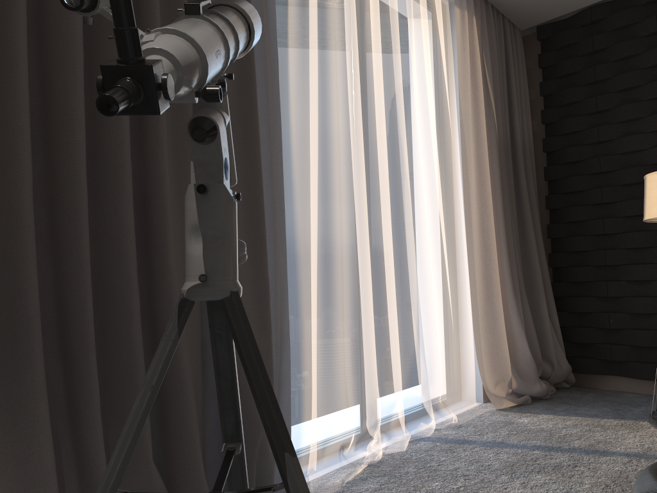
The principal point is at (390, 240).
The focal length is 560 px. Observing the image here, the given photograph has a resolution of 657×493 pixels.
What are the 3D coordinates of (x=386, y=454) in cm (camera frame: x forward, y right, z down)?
(244, -2, 92)

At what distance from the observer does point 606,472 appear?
2136 millimetres

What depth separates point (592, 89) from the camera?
3.71 metres

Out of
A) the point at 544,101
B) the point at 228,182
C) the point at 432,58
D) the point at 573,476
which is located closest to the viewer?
the point at 228,182

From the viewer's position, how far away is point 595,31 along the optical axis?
3.71 metres

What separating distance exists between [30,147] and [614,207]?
10.5 ft

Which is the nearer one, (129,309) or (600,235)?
(129,309)

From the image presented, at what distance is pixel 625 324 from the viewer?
11.5 ft

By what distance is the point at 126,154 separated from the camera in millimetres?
1436

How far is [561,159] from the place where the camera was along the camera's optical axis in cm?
382

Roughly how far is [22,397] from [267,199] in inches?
35.2

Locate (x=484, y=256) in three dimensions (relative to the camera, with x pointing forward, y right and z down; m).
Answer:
(3.28, 0.55, 0.09)

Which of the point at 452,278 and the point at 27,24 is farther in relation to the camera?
the point at 452,278

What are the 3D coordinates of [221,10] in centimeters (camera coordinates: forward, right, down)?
(108, -32, -44)

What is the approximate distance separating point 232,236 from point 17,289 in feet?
1.95

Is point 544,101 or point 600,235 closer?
point 600,235

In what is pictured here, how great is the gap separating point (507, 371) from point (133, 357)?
234cm

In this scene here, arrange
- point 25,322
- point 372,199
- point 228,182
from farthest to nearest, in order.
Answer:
1. point 372,199
2. point 25,322
3. point 228,182

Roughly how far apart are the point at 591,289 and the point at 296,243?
230 centimetres

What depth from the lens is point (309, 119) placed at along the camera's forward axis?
215 cm

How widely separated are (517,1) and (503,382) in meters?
2.38

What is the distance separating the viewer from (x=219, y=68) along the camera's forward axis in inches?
35.6

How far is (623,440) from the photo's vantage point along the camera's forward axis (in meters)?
2.53
